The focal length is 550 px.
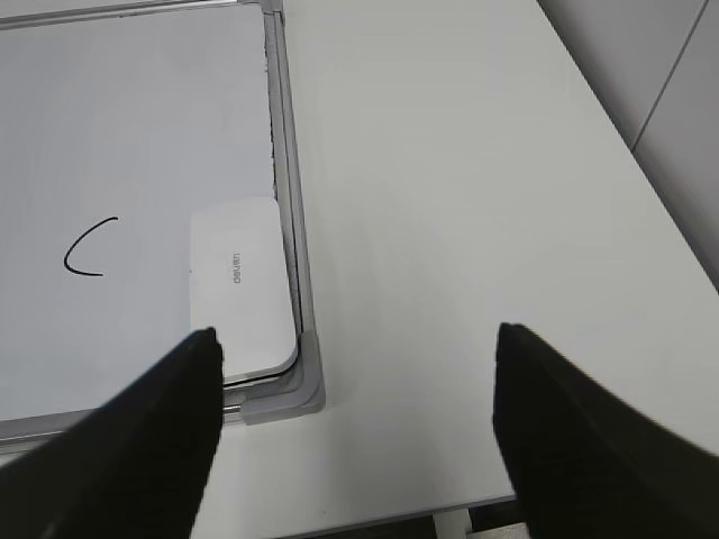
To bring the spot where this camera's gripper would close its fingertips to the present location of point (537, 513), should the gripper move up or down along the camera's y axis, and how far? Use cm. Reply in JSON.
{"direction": "down", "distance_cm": 2.1}

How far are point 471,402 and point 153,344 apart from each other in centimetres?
20.4

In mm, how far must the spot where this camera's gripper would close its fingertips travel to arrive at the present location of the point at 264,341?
212

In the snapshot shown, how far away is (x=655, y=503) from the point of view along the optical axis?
0.201 feet

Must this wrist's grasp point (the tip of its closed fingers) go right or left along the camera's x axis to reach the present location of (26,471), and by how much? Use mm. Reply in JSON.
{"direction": "left", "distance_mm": 41}

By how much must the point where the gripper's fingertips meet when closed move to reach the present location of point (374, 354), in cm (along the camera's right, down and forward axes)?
(0.9, 4.3, 23.7)

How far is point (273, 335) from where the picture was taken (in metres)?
0.325

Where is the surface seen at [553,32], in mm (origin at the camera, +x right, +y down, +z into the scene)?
(191, -217, 555)

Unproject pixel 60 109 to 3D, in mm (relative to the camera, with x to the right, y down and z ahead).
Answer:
(-271, -125, 499)

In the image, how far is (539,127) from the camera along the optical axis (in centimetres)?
47.6

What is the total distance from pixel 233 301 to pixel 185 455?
0.245 m

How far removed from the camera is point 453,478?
31.3 centimetres

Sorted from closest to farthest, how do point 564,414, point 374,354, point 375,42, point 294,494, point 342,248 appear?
point 564,414 → point 294,494 → point 374,354 → point 342,248 → point 375,42

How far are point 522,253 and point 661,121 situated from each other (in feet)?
0.513

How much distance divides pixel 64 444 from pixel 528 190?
1.327ft

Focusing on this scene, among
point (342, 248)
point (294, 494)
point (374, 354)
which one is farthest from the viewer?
point (342, 248)

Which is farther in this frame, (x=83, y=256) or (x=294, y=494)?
(x=83, y=256)

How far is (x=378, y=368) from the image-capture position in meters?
0.352

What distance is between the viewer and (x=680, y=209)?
1.392 ft

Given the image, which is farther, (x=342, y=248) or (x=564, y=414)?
(x=342, y=248)

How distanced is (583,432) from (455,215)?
0.351 meters

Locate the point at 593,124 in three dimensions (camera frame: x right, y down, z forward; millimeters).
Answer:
(199, -108, 477)

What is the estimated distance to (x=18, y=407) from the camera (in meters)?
0.334

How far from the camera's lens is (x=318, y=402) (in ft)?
1.075

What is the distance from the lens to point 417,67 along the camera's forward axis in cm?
52.9

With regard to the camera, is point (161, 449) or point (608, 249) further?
point (608, 249)

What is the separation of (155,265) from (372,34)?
12.83 inches
